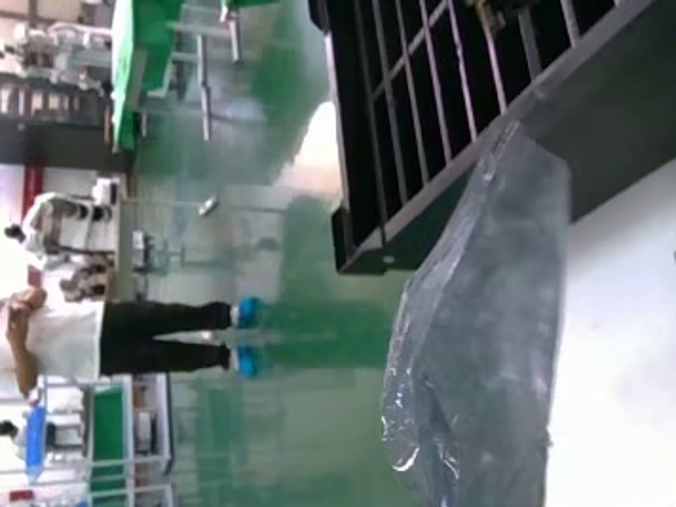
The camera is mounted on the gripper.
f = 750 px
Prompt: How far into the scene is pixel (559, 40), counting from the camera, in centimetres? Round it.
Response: 47 centimetres

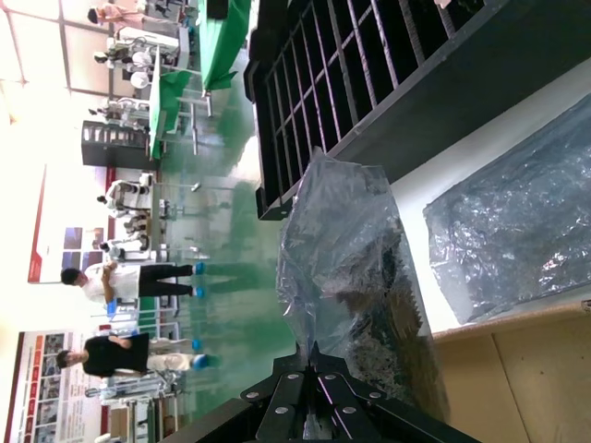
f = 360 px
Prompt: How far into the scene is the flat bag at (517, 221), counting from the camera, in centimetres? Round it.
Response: 39 centimetres

